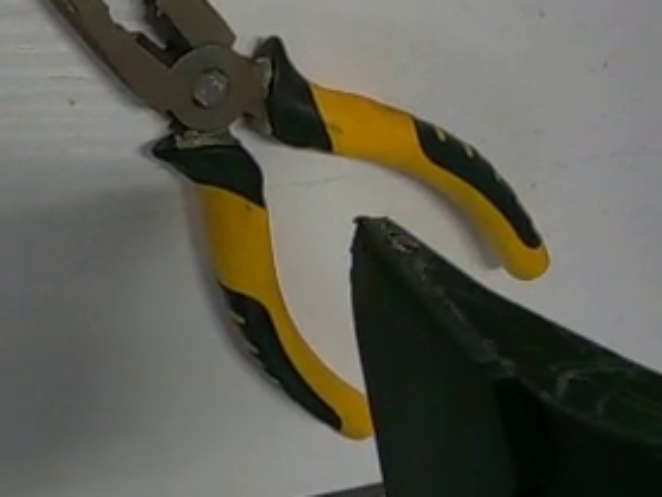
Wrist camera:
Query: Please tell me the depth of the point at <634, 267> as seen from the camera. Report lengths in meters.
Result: 0.29
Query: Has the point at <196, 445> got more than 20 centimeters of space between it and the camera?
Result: yep
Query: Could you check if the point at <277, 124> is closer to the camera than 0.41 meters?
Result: yep
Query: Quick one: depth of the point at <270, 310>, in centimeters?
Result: 21
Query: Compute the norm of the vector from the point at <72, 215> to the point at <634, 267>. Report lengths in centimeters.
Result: 17
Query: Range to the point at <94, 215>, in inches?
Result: 8
